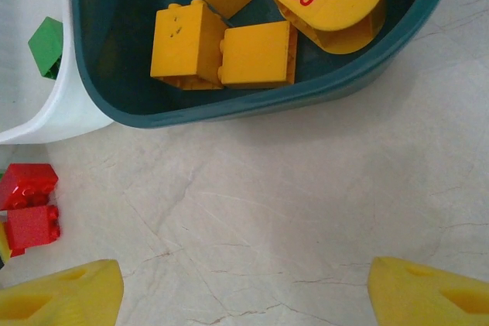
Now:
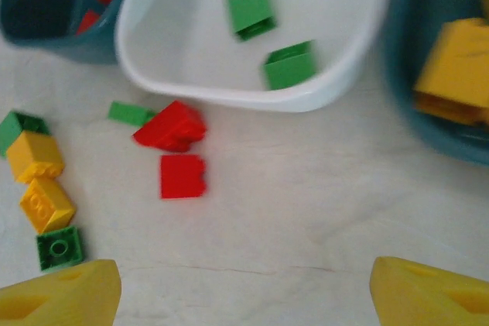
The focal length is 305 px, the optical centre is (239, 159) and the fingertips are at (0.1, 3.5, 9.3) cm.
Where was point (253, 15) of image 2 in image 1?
[49, 58]
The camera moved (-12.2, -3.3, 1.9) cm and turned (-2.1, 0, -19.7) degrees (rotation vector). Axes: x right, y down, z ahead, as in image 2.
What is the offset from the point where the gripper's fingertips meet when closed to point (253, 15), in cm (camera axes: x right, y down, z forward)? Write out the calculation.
In image 1: (49, 58)
Lens distortion: small
Corrected for the turn = (49, 58) rotated by (2.1, 0, 19.7) degrees = (94, -14)
Disparity in x = 94 − 253 = -159 px
Pixels from centre = 94 − 239 = -145 px
Depth = (focal length × move right − pixels from centre × move ahead) ÷ disparity = (305 × (-12.2) − (-145) × 1.9) ÷ (-159) = (-3721 − (-275.5)) ÷ (-159) = -3445.5 ÷ (-159) = 21.7 cm
Right of the camera = (x − centre x) × depth ÷ focal length = (253 − 239) × 21.7 ÷ 305 = 1.0 cm
Down from the camera = (y − centre y) × depth ÷ focal length = (15 − 159) × 21.7 ÷ 305 = -10.2 cm
Offset = (right, down, depth) − fingertips = (1.0, -10.2, 21.7) − (0.1, 3.5, 9.3) = (0.9, -13.7, 12.4) cm
If I closed now, would that point be between the fingertips? no
